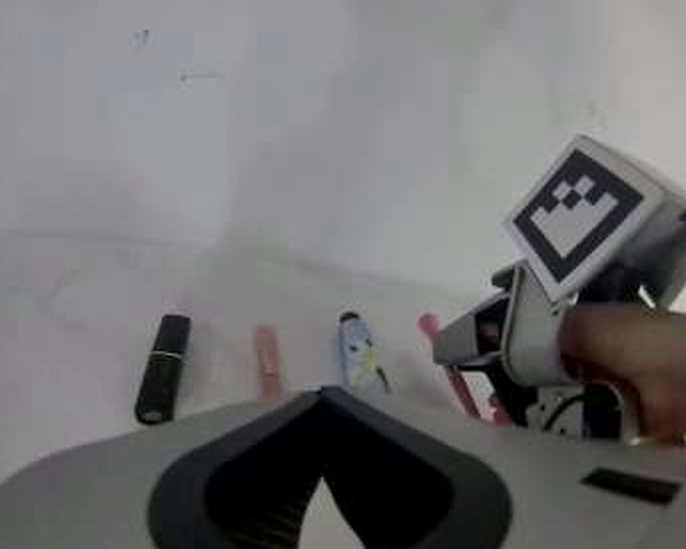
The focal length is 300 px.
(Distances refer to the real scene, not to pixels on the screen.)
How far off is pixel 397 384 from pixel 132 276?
243 mm

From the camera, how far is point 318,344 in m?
0.24

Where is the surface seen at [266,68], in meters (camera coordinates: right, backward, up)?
(-0.074, -0.259, 0.211)

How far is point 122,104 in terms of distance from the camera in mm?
231

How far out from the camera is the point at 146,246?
0.27 m

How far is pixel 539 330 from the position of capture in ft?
0.40

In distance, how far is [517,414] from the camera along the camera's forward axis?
0.551 ft

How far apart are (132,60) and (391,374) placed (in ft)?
1.28

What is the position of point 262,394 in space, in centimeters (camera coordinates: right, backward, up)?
(-5.0, -18.2, -7.7)

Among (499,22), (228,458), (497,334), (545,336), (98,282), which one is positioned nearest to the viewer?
(228,458)

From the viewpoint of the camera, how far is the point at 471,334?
0.18 meters

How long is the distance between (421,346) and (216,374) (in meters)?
0.19

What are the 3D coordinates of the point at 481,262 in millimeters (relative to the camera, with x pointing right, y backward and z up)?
(199, -419, 15)

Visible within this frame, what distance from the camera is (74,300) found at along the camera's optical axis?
0.574 feet

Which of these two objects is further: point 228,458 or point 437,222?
point 437,222

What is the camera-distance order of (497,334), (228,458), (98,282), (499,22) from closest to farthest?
(228,458) < (497,334) < (98,282) < (499,22)

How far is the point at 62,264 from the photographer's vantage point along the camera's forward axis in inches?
7.82

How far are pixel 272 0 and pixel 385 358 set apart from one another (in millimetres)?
359

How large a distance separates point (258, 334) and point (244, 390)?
5.6 cm

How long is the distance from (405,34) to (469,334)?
30.0 cm

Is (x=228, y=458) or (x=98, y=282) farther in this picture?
(x=98, y=282)

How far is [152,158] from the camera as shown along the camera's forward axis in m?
0.26

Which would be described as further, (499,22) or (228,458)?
(499,22)
